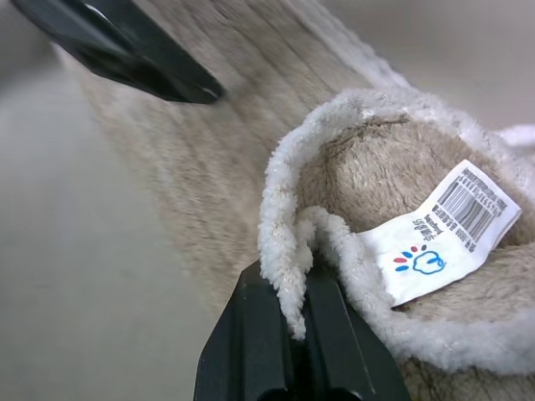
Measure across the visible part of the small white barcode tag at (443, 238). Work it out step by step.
True span ~ 2.0 cm
Opposite edges: (421, 206), (468, 273)
Apparent span = sqrt((468 - 421)**2 + (273 - 206)**2) = 82 px
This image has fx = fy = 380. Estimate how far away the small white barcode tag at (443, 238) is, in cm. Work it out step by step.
Distance = focal length * true span / apparent span = 380 * 2.0 / 82 = 9.3 cm
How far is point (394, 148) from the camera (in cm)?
10.7
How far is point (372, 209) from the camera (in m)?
0.10
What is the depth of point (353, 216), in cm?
10.6
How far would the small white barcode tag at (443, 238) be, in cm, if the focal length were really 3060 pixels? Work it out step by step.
Distance = focal length * true span / apparent span = 3060 * 2.0 / 82 = 74.6 cm
